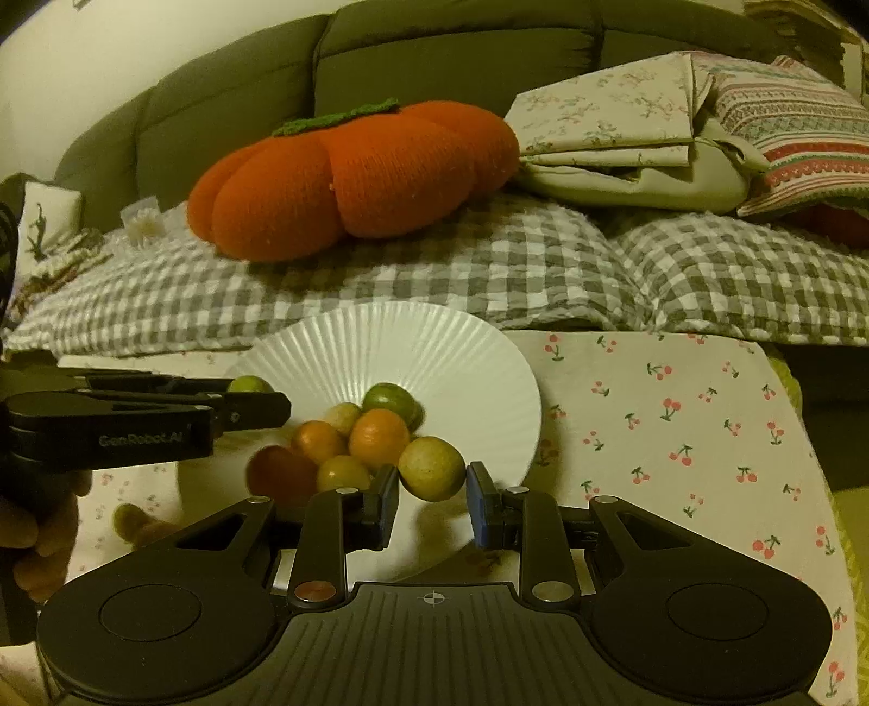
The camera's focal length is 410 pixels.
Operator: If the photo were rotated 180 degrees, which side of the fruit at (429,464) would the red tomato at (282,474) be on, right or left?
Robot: Right.
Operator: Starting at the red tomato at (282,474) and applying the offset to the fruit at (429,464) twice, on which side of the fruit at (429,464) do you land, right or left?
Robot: Right.
